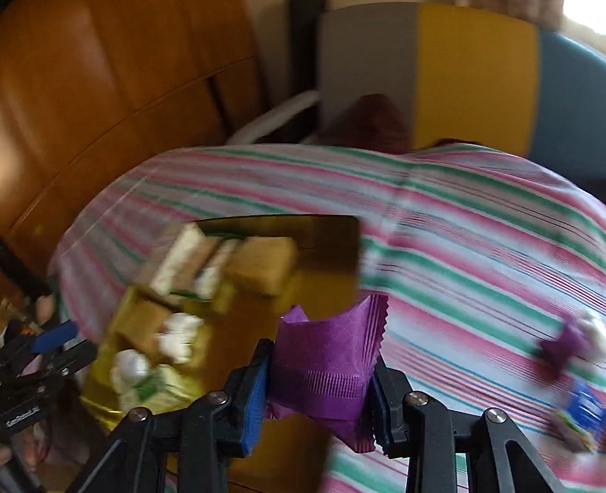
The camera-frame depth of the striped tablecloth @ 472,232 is 11.6 inches.
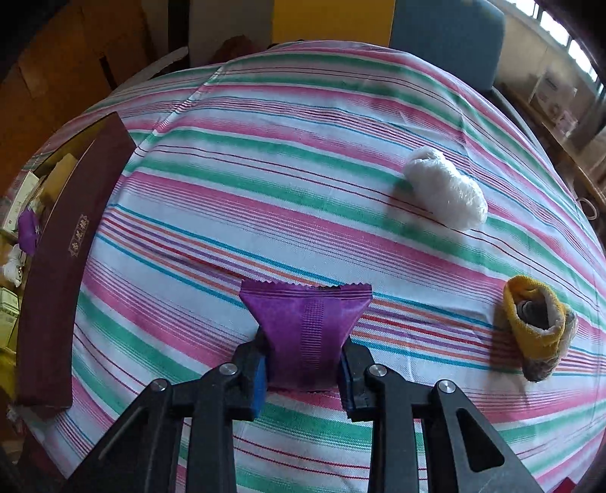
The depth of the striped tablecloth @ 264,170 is 6.5 inches.
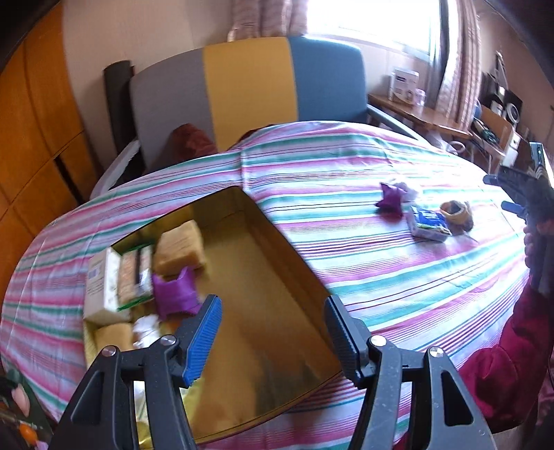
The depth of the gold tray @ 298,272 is 9.1 inches.
